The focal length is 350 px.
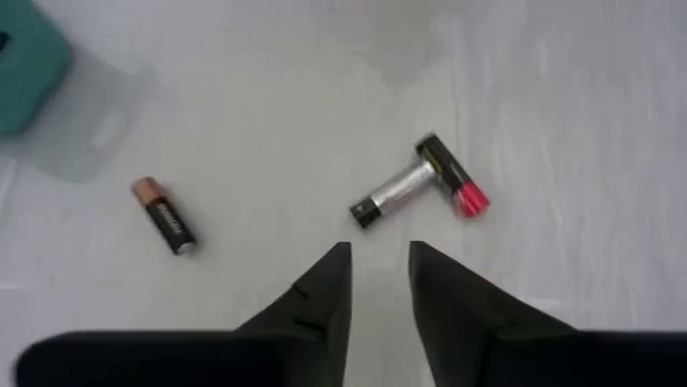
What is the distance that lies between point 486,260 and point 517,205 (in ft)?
0.12

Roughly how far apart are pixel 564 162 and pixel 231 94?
20.4 centimetres

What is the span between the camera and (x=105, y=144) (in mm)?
221

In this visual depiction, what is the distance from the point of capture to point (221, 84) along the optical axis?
0.23 m

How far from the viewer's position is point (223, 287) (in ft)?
0.63

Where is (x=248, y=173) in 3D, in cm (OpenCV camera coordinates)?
(-5.8, -1.4, 20.8)

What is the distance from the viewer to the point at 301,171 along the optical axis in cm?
20.5

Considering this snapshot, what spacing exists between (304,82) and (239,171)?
7.0 centimetres

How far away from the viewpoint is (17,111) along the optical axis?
0.721 ft

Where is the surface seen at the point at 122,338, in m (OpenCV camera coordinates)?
(-0.023, 0.014, 0.035)

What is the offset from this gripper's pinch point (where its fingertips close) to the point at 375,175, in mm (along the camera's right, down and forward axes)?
(7, -31, 91)

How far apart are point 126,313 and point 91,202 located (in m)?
0.07

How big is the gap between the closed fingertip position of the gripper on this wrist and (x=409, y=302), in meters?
0.08

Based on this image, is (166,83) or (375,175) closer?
(375,175)

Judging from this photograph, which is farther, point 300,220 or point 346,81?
point 346,81

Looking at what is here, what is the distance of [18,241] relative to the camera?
208 millimetres

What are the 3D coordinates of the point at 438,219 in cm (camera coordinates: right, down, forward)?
(5.1, 1.3, 19.1)

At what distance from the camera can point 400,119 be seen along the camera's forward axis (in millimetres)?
209

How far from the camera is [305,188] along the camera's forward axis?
0.20 metres

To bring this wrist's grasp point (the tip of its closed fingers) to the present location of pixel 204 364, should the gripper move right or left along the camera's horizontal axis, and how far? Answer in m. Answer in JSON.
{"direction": "left", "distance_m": 0.025}

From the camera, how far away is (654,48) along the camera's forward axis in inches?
8.15

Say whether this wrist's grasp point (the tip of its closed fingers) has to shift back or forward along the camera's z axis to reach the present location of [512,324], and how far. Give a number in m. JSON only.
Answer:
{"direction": "back", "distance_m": 0.051}

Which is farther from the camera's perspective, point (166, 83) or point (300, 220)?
point (166, 83)

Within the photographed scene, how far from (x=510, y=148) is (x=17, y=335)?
297 mm

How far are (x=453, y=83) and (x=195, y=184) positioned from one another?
0.552 ft
